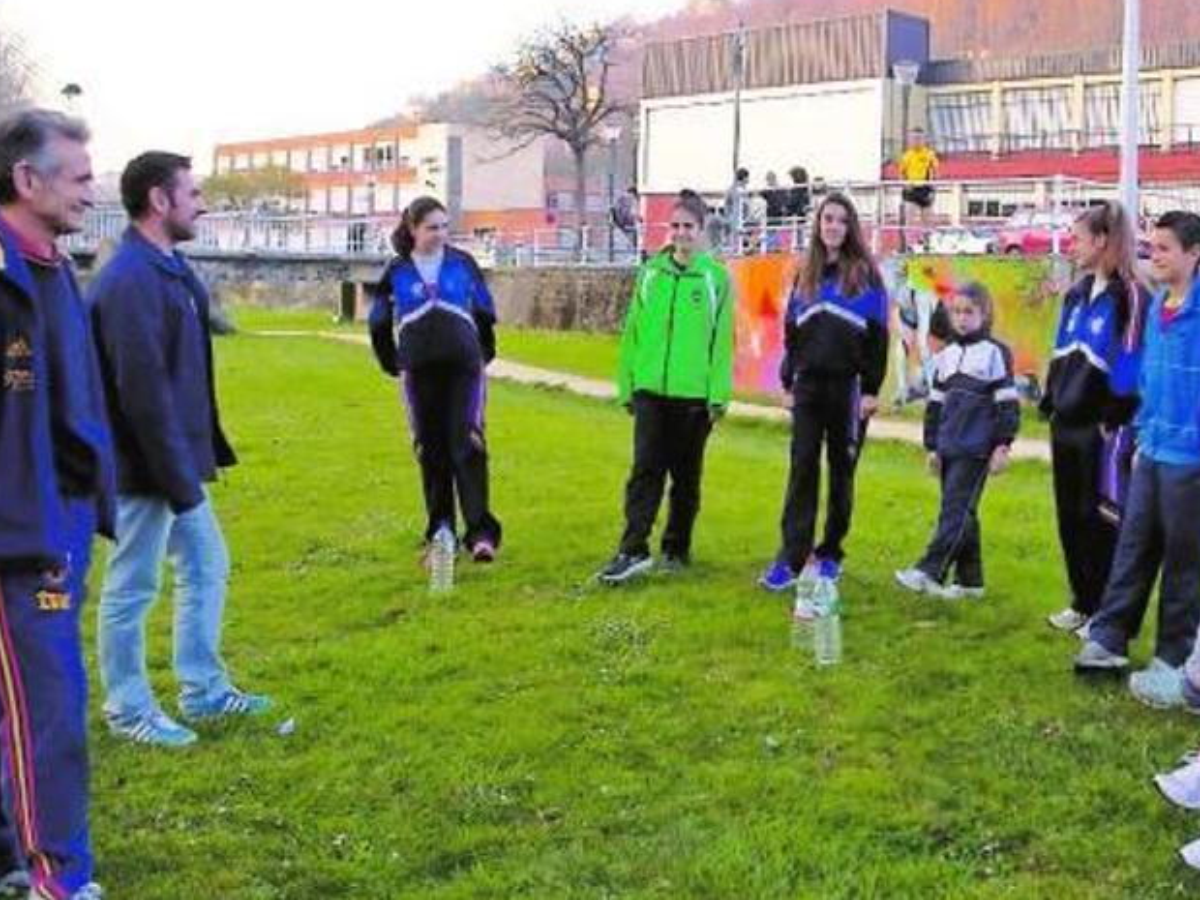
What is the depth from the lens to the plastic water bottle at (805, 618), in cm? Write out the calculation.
Opposite edges: (805, 574), (802, 651)
True size parallel to the image plane: about 35.5 cm
Apparent size = sqrt((805 - 802)^2 + (651 - 574)^2) = 77 px
Focal length: about 1700 px
Depth = focal length * true size / apparent size = 1700 * 35.5 / 77 = 783.8 cm
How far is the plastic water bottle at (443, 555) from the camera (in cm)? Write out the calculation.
Opposite edges: (444, 527), (437, 592)
True size parallel to the image plane: about 34.4 cm
Apparent size = sqrt((444 - 437)^2 + (592 - 527)^2) = 65 px
Depth = focal length * true size / apparent size = 1700 * 34.4 / 65 = 899.7 cm
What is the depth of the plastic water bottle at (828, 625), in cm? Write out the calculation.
Opposite edges: (827, 578), (827, 665)
True size parallel to the image plane: about 37.7 cm
Apparent size = 665 - 578 = 87 px
Depth = focal length * true size / apparent size = 1700 * 37.7 / 87 = 736.7 cm
